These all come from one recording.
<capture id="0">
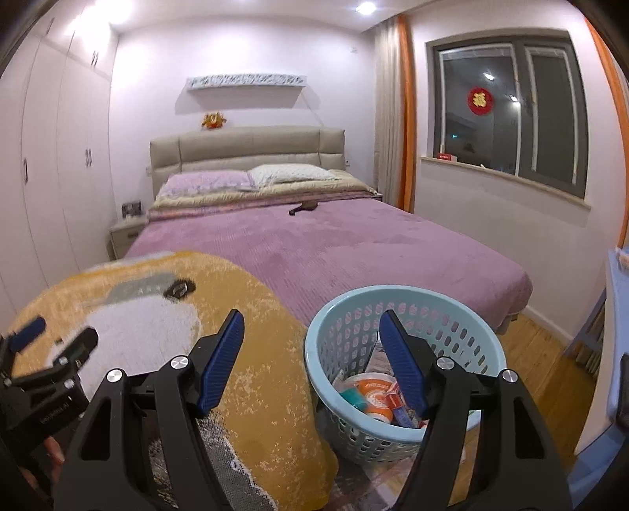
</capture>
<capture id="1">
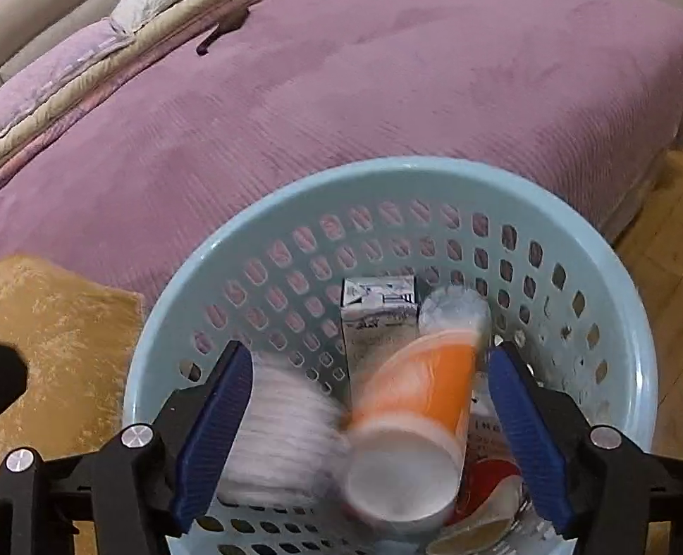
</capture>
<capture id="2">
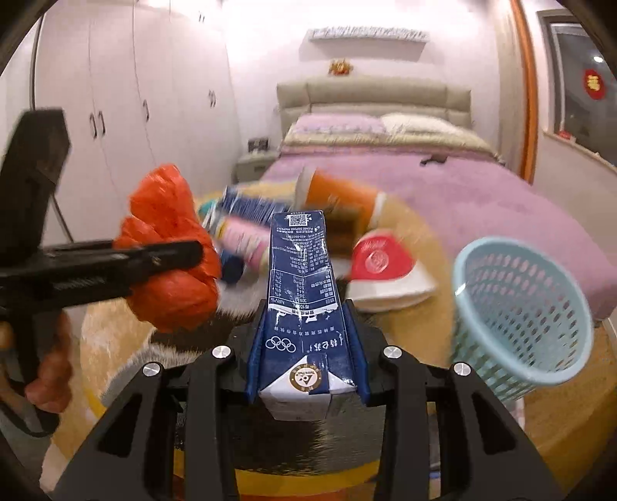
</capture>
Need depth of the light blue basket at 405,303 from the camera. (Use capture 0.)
Around 0.38 m
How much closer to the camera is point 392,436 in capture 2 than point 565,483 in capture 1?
0.02 m
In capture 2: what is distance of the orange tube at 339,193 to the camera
Around 0.30 m
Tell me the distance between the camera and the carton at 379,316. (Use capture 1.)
Around 0.31 m
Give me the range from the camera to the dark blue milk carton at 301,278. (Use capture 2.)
Around 0.13 m
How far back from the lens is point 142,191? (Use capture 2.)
Around 0.16 m
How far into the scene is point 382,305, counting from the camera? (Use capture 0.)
Around 0.39 m
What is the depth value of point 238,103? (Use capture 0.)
Around 1.93 m
